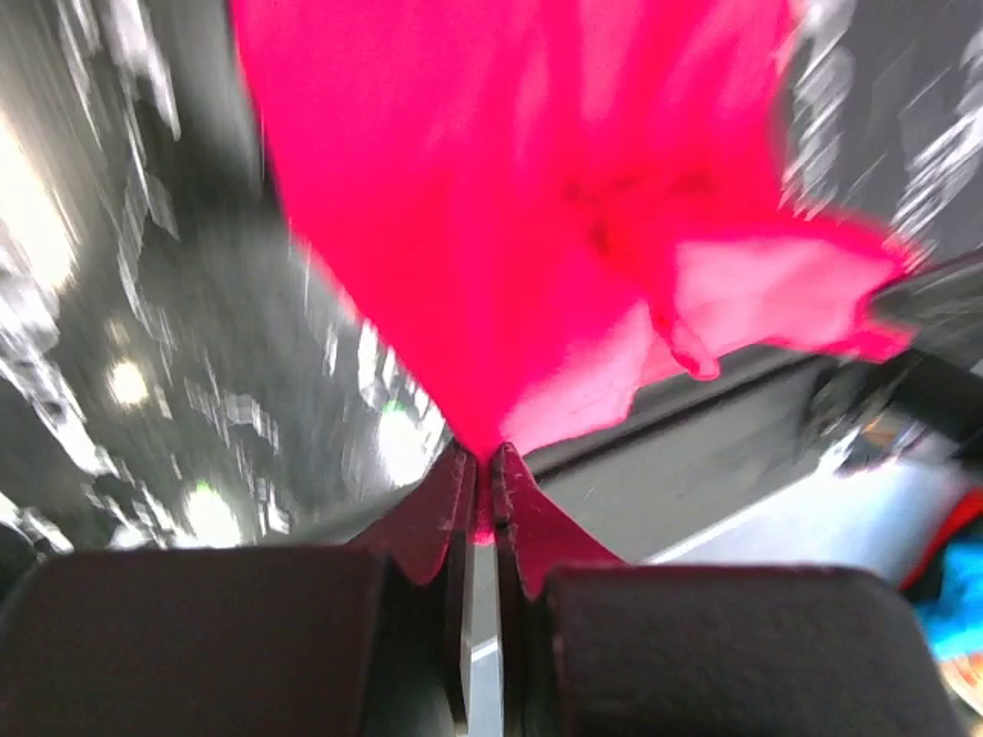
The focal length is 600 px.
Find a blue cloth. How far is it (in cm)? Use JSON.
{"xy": [954, 618], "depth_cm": 69.0}
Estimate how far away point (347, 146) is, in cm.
20.0
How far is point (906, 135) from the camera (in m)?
0.33
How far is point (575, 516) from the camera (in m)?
0.36
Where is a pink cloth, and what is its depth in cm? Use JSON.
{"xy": [533, 183], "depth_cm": 23.1}
